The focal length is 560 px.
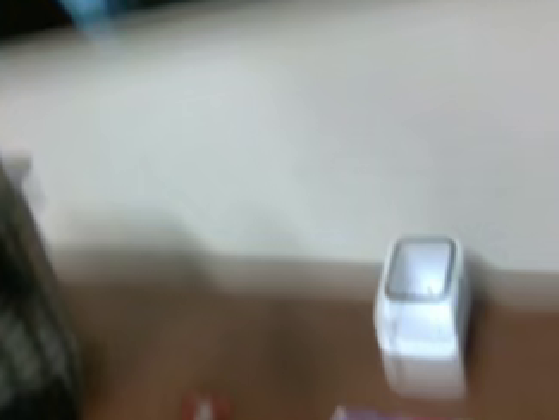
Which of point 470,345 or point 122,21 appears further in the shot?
point 122,21

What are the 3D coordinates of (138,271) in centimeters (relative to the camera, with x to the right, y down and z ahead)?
(-23.1, 10.1, 96.4)

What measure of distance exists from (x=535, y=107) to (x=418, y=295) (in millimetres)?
231

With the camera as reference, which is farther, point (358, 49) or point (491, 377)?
point (358, 49)

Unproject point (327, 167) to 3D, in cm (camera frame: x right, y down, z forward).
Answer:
(6.4, -5.5, 72.1)

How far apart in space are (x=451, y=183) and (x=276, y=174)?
0.796ft

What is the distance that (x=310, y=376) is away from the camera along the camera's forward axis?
628 mm

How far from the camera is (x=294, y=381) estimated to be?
62.7 centimetres

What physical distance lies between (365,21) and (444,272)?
28.5cm

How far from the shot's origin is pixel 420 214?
27.05 inches

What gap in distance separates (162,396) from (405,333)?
0.297m

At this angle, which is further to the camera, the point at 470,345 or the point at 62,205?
the point at 62,205

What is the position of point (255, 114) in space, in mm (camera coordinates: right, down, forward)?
(-29, -124, 733)

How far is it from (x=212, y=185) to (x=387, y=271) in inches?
12.92

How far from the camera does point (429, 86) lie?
59.6 cm

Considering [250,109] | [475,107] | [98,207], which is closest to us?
[475,107]

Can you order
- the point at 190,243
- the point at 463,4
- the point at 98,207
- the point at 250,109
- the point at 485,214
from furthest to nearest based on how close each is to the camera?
the point at 98,207, the point at 190,243, the point at 250,109, the point at 485,214, the point at 463,4

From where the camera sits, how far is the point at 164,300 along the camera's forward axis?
86.2 cm

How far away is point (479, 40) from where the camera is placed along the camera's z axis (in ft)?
1.785

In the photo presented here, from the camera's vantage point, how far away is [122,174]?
0.927 meters

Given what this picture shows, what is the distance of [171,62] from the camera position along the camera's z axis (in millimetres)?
757

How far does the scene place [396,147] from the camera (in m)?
0.656

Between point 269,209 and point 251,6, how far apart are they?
28.4 cm
